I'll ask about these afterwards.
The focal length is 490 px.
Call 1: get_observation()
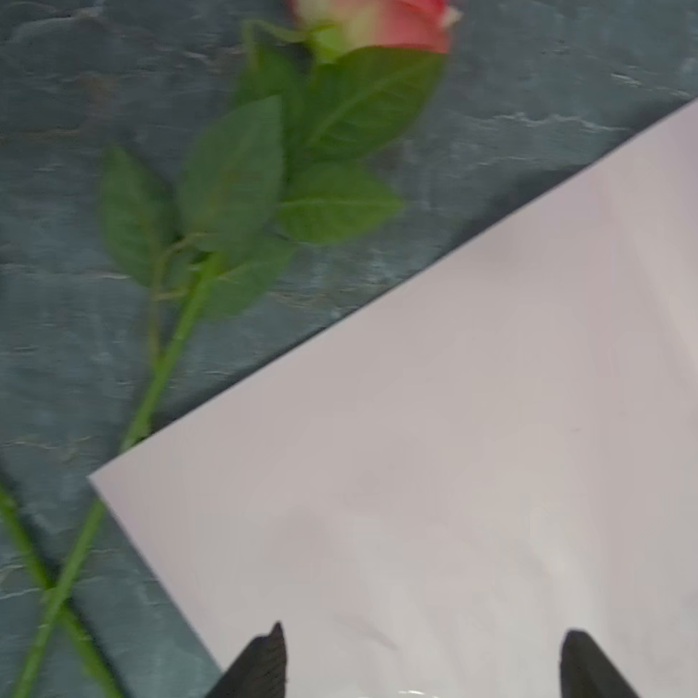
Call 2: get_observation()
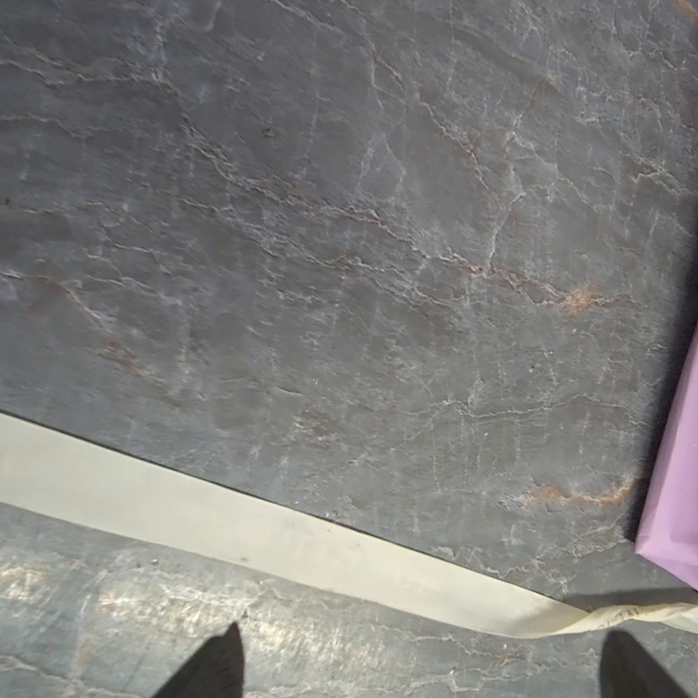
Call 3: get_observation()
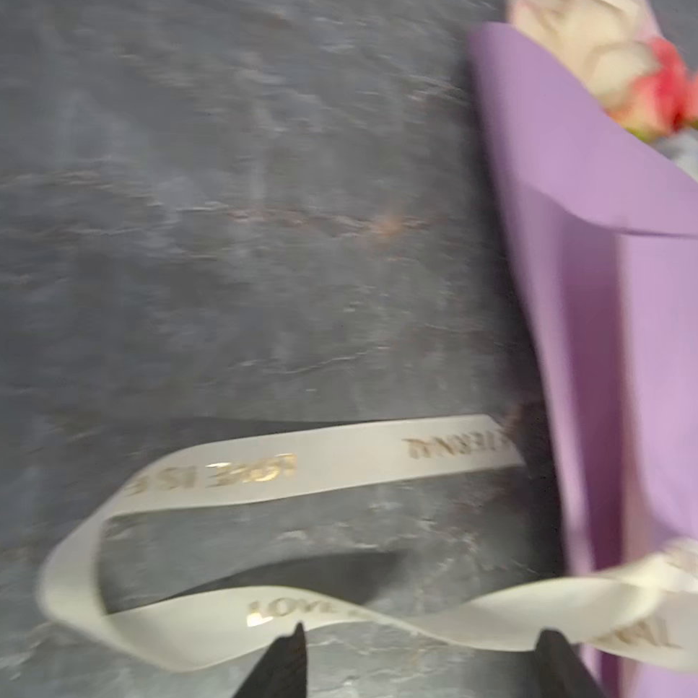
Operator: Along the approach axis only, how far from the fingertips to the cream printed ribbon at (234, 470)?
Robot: Roughly 9.7 centimeters.
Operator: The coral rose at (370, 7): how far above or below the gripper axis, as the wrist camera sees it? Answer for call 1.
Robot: It's 12.4 centimeters up.
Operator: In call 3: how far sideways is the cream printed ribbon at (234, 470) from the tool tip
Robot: 6.7 centimeters left to line up with the cream printed ribbon at (234, 470).
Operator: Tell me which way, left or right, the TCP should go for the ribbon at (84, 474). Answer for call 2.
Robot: I'm going with left.
